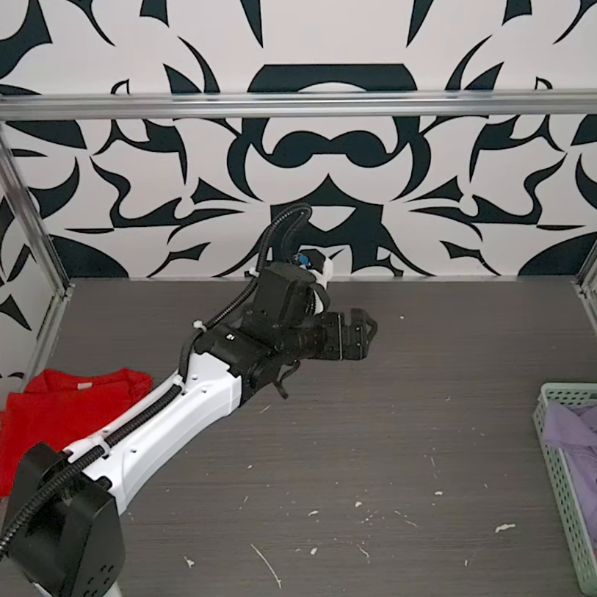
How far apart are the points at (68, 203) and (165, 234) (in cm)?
19.9
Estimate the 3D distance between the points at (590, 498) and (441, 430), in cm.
25.6
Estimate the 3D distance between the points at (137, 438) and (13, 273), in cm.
77.0
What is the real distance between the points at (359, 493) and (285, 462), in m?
0.137
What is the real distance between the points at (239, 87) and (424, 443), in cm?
69.4
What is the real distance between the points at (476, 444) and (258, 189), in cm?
63.7
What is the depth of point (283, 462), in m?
0.962
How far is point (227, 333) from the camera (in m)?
0.610
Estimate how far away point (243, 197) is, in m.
1.131
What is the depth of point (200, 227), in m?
1.154
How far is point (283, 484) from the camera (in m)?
0.939
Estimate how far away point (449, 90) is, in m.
0.956
